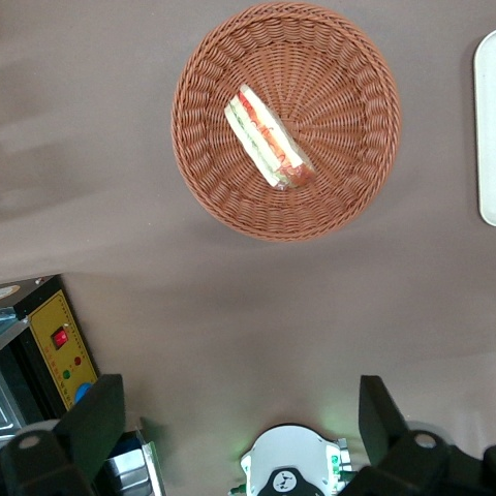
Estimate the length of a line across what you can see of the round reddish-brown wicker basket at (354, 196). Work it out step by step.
Real size: about 29.1 cm
Edge pixels: (171, 121), (400, 121)
Size in pixels = 400 - 171 = 229 px
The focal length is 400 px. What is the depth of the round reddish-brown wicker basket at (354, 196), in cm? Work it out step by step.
Depth = focal length * real size / size in pixels = 400 * 29.1 / 229 = 50.8 cm
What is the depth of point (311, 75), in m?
0.53
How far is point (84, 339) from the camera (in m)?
0.69
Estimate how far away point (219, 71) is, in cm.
52.2
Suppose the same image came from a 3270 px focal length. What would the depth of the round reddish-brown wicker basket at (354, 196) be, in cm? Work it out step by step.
Depth = focal length * real size / size in pixels = 3270 * 29.1 / 229 = 415.5 cm
